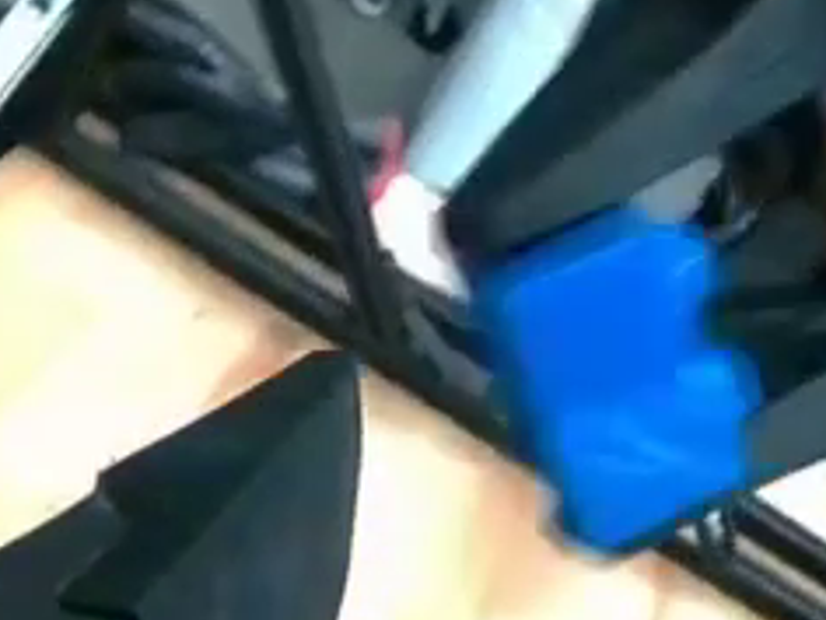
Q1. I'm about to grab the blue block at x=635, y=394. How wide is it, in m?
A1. Close to 0.022 metres.

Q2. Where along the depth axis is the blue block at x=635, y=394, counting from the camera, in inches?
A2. The camera is 4.6 inches from the blue block at x=635, y=394.

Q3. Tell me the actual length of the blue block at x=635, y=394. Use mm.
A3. Estimated 33 millimetres.

